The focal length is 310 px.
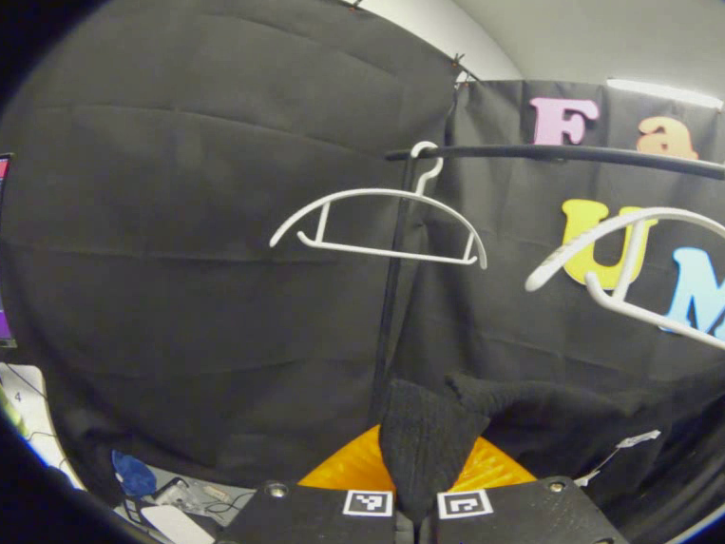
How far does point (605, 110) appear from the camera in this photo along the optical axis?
2.413 feet

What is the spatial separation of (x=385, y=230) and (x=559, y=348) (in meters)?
0.736

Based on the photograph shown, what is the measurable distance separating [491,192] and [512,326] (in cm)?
60.7

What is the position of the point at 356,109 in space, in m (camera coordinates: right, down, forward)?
(-0.042, -0.638, 0.922)

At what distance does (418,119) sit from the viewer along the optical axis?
111.5 cm

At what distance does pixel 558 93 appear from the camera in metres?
0.884

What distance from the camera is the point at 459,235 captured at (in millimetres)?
1083

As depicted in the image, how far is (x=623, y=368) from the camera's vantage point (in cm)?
53.7

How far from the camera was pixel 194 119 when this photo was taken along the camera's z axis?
611 mm

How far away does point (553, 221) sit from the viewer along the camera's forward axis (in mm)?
889

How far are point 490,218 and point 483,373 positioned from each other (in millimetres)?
650

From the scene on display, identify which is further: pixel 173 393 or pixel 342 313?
pixel 342 313

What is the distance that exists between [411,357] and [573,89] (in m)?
1.455

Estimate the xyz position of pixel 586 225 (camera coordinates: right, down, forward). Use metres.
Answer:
(0.739, -0.173, 0.796)

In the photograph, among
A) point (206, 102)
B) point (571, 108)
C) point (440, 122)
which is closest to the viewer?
point (206, 102)

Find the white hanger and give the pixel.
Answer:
[660, 269]

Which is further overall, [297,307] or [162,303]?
[297,307]

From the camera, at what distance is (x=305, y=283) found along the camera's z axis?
936 mm
